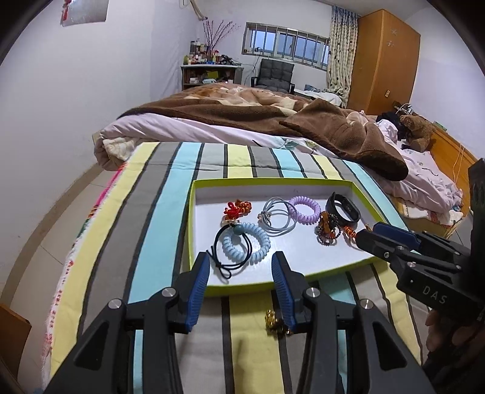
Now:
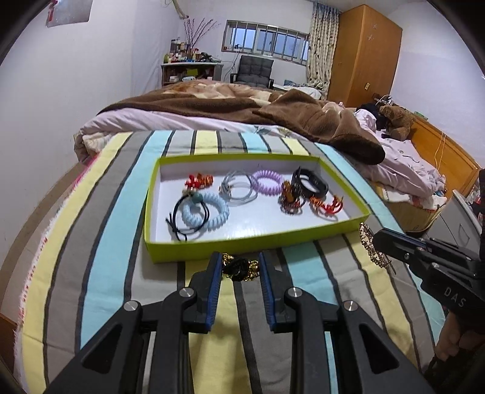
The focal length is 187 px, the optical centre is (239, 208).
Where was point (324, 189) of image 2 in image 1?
[357, 218]
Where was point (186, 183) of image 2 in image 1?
[225, 211]
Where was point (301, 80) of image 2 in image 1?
[322, 85]
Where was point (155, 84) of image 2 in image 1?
[175, 85]
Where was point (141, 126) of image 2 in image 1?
[167, 134]
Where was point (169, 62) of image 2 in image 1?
[189, 64]
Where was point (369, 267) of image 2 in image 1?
[392, 296]
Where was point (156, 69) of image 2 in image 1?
[176, 71]
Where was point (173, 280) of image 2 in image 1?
[217, 315]
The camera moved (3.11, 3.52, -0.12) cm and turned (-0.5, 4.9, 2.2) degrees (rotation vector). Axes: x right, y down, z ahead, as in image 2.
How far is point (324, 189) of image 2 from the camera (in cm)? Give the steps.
In image 1: (357, 218)
Lens distortion: too large to triangulate
Estimated depth ≈ 27.4 cm
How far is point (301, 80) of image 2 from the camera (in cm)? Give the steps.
In image 1: (322, 85)
Lens distortion: too large to triangulate
Estimated depth ≈ 205.9 cm
